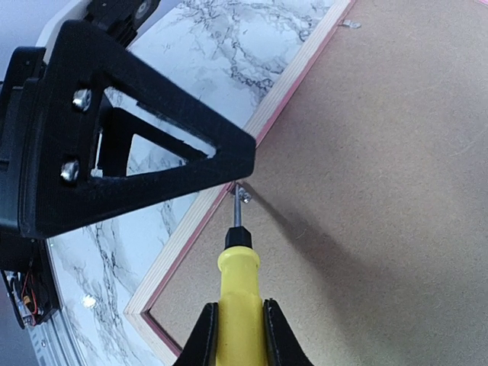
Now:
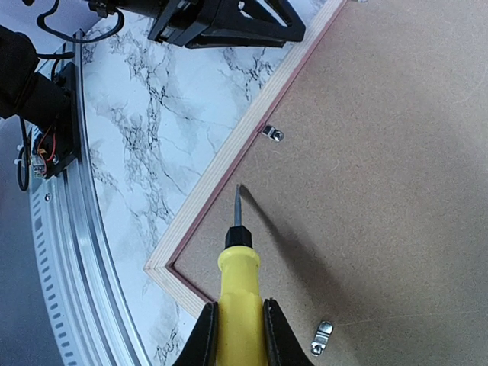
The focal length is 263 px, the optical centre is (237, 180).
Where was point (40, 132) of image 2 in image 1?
[21, 274]
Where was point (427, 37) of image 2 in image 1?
[412, 163]
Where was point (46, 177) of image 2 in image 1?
[38, 324]
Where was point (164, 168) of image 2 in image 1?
[130, 347]
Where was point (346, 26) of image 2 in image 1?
[297, 168]
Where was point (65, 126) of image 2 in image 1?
[39, 276]
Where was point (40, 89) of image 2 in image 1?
[4, 245]
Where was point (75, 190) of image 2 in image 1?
[64, 343]
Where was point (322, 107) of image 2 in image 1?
hidden
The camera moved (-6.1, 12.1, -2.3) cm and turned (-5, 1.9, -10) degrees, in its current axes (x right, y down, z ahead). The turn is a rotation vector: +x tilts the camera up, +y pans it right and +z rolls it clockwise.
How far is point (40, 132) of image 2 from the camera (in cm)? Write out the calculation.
Same point in image 1: (21, 274)
Lens distortion: too large to triangulate
Depth ≈ 29.8 cm
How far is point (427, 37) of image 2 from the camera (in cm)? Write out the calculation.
Same point in image 1: (412, 163)
Lens distortion: too large to triangulate
Depth ≈ 16.4 cm
